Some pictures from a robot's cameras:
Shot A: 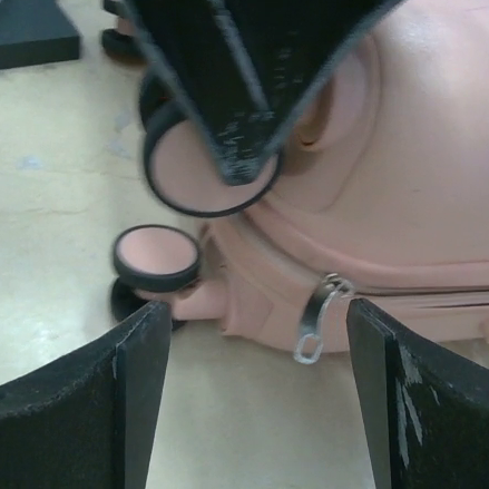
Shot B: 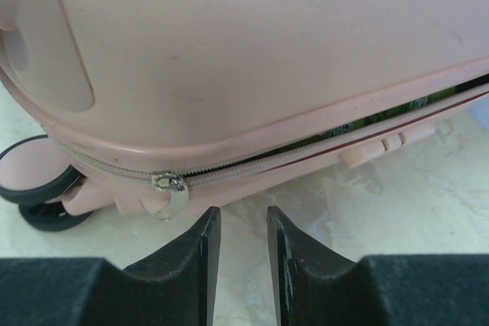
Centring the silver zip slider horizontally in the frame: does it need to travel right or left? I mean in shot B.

right

